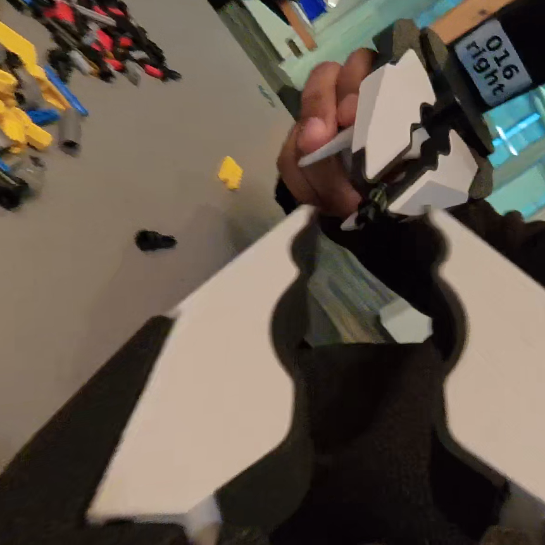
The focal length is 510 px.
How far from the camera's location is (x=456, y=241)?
0.361ft

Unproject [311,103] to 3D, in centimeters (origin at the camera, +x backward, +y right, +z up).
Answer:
(-23.7, 2.1, 7.9)

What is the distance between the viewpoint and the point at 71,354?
6.48 inches

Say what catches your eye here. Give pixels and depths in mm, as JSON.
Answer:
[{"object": "loose black pin", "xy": [155, 240], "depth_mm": 227}]

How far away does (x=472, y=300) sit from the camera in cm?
9.2

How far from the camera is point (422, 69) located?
0.223 m

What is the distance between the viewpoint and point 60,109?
23.7 cm

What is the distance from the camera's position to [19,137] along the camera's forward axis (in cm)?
19.2

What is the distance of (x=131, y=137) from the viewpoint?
279mm

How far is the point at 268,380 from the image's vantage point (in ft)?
0.270
